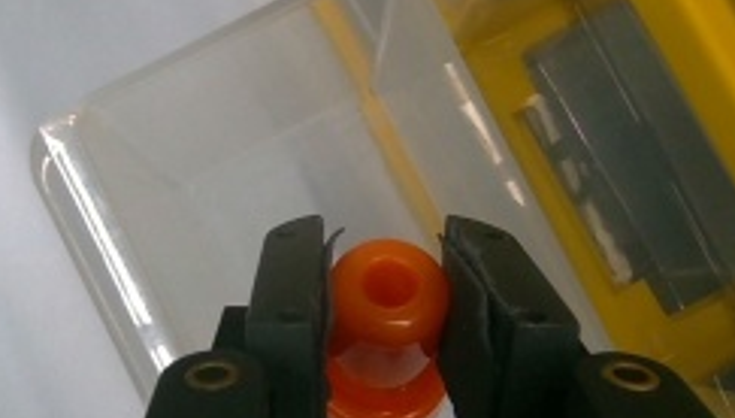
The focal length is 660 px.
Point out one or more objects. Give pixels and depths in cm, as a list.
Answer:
- small orange spool-shaped bead (388, 334): 9.6 cm

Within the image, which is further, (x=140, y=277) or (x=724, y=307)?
(x=724, y=307)

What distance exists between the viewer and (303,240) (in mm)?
101

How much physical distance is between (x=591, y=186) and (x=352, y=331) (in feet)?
0.419

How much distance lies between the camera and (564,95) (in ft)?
0.668

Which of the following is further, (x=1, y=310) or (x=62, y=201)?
(x=1, y=310)

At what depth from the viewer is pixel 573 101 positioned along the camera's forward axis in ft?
0.667

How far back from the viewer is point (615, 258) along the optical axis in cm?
20.0

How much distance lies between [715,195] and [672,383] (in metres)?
0.141

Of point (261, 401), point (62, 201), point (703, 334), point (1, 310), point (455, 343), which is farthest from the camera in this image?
point (1, 310)

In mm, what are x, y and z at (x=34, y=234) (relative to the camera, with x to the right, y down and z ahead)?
(-155, 12, 298)

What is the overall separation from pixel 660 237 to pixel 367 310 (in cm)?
13.5

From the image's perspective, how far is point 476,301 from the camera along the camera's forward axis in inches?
3.43

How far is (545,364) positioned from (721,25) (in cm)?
6.7

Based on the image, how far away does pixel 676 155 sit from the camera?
199mm

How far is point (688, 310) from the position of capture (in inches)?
7.77

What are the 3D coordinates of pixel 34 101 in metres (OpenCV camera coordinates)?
(-0.158, -0.051, 0.307)

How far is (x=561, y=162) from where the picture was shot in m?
0.203
